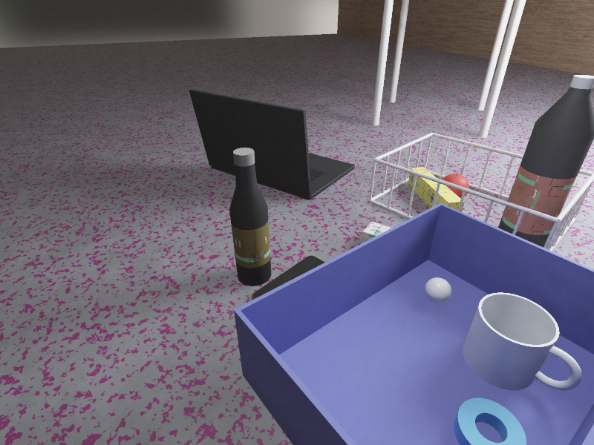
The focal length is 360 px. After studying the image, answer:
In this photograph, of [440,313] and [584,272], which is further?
[440,313]

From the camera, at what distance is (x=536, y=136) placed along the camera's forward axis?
0.607 metres

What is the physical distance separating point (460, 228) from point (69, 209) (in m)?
0.840

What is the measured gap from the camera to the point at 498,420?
396 millimetres

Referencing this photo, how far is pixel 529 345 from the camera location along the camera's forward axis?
0.402 m

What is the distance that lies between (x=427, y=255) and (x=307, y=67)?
2.173m

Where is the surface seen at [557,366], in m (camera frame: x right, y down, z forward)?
(0.346, 0.190, 0.473)

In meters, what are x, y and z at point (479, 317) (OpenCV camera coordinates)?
(0.227, 0.118, 0.444)

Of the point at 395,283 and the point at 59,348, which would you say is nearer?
the point at 59,348

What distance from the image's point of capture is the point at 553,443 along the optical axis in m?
0.391

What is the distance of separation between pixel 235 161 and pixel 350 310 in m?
0.288

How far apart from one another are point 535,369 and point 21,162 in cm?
133.6

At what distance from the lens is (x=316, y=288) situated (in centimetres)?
47.7

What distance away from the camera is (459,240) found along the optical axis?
1.957 feet

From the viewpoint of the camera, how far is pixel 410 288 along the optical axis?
599 millimetres

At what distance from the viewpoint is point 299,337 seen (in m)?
0.503

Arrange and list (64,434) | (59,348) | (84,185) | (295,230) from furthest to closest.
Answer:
1. (84,185)
2. (295,230)
3. (59,348)
4. (64,434)
